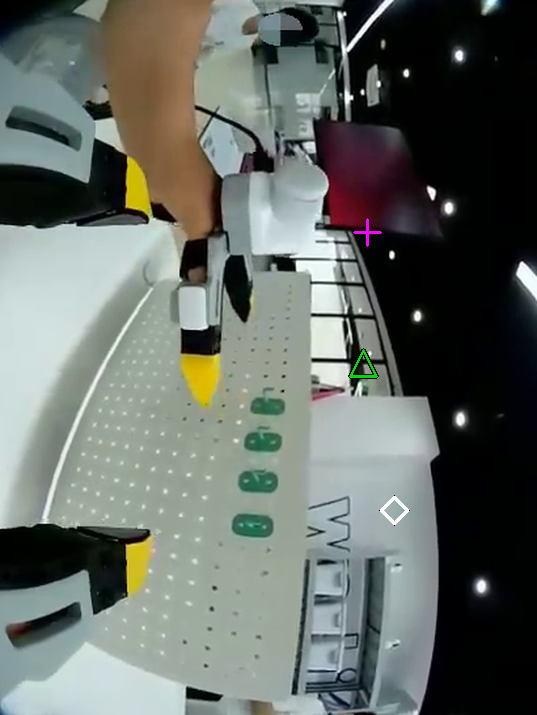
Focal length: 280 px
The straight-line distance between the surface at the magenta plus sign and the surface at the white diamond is 260.5 centimetres.
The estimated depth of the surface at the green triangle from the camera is 407.4 centimetres.
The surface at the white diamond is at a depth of 222.6 centimetres.
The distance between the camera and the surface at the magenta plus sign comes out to 65.4 centimetres.
